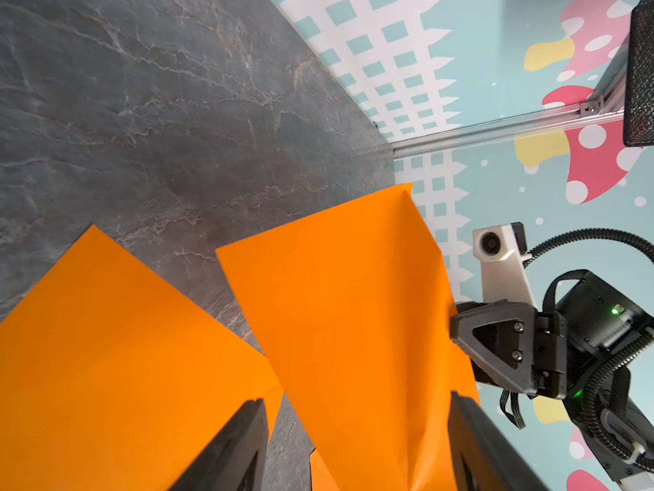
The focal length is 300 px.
Operator question: is the top orange sheet at (90,398) on the right of the gripper?
1: No 2: Yes
1
Work out how far the top orange sheet at (90,398) is from the camera's viewpoint.
1: 13.9cm 2: 8.2cm
1
